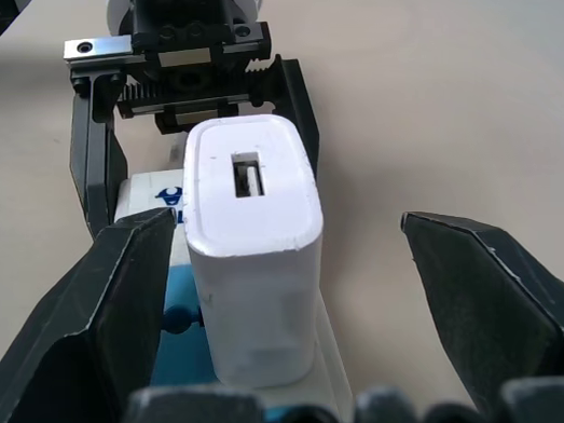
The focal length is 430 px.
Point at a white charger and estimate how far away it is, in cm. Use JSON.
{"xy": [252, 205], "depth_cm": 8.7}
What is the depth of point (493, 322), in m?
0.07
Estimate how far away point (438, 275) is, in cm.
8.8
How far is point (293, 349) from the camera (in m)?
0.09
